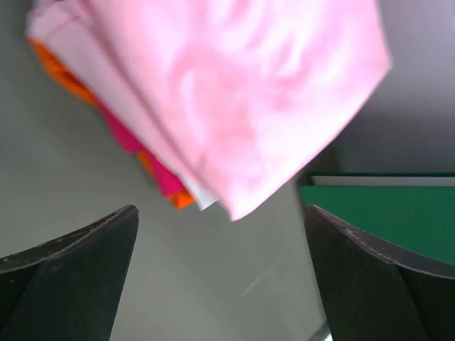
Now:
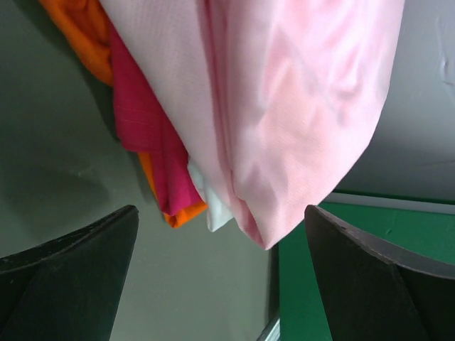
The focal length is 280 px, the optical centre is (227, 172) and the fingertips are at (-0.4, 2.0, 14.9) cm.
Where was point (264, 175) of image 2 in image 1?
[212, 160]
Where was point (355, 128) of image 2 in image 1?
[304, 109]
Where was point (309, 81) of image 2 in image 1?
[230, 80]
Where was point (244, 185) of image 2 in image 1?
[195, 169]
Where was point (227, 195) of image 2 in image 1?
[194, 179]
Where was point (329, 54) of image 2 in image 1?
[256, 52]
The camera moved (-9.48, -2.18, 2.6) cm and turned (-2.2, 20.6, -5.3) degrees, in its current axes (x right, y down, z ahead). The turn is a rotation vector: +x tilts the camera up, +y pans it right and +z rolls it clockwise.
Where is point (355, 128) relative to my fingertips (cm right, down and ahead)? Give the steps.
Match in image 1: (304, 109)
Lens distortion: small
Without the rotation = (304, 109) rotated by (2.2, -20.6, 5.3) degrees = (208, 103)
Disparity in x = 208 - 355 = -147 px
Pixels from centre = 208 - 227 = -19 px
Depth = (focal length * move right - pixels from centre * move ahead) / disparity = (280 * (-9.48) - (-19) * 2.6) / (-147) = (-2654.4 - (-49.4)) / (-147) = -2605 / (-147) = 17.7 cm
Right of the camera = (x - centre x) * depth / focal length = (355 - 227) * 17.7 / 280 = 8.1 cm
Down from the camera = (y - centre y) * depth / focal length = (128 - 172) * 17.7 / 280 = -2.8 cm
Offset = (right, down, depth) - fingertips = (8.1, -2.8, 17.7) - (-0.4, 2.0, 14.9) = (8.5, -4.8, 2.8) cm
If I closed now, would that point be between the fingertips? no
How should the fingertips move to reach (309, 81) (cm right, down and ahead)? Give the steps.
Match in image 1: (230, 80)
Lens distortion: small
Without the rotation = (230, 80) rotated by (2.2, -20.6, 5.3) degrees = (135, 58)
Disparity in x = 135 - 309 = -174 px
Pixels from centre = 135 - 227 = -92 px
Depth = (focal length * move right - pixels from centre * move ahead) / disparity = (280 * (-9.48) - (-92) * 2.6) / (-174) = (-2654.4 - (-239.2)) / (-174) = -2415.2 / (-174) = 13.9 cm
Right of the camera = (x - centre x) * depth / focal length = (309 - 227) * 13.9 / 280 = 4.1 cm
Down from the camera = (y - centre y) * depth / focal length = (81 - 172) * 13.9 / 280 = -4.5 cm
Offset = (right, down, depth) - fingertips = (4.1, -4.5, 13.9) - (-0.4, 2.0, 14.9) = (4.5, -6.5, -1.0) cm
If I closed now, would that point be between the fingertips? no
